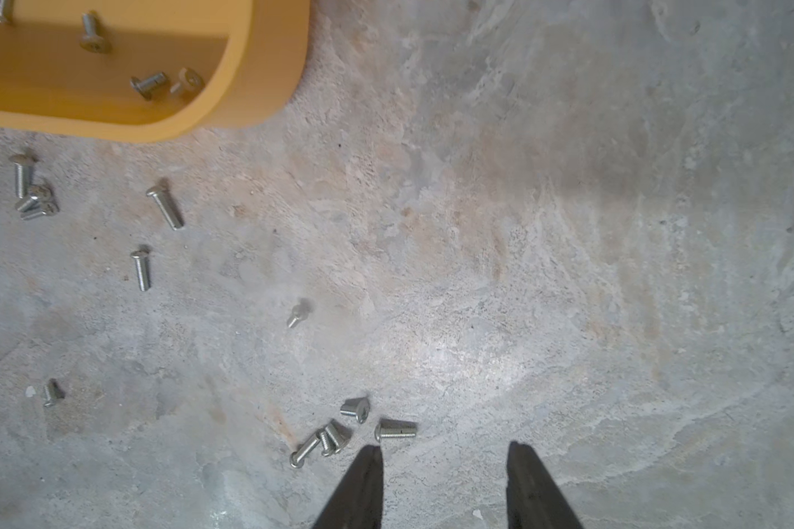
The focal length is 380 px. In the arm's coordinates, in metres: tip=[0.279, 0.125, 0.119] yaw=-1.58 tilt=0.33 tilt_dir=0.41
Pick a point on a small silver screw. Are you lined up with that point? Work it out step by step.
Small silver screw: at (3, 8)
Spot straight below the gripper: (475, 312)
Gap right in the image: about -0.249 m
Gap up in the image: about 0.149 m
Image right, in the arm's axes = (cos(yaw), sin(yaw)) = (cos(-1.58), sin(-1.58)) = (-0.009, -1.000)
Image up, in the arm's axes = (-sin(yaw), cos(yaw)) = (1.000, -0.009)
Move = gap right * image right + gap up * image up = -0.249 * (-0.009, -1.000) + 0.149 * (1.000, -0.009) = (0.151, 0.248) m
Target = tip + move = (0.279, 0.125) + (0.151, 0.248) = (0.430, 0.373) m
Distance to move = sqrt(0.151^2 + 0.248^2) = 0.290 m
Lined up (within 0.02 m)? 0.290 >= 0.02, so no
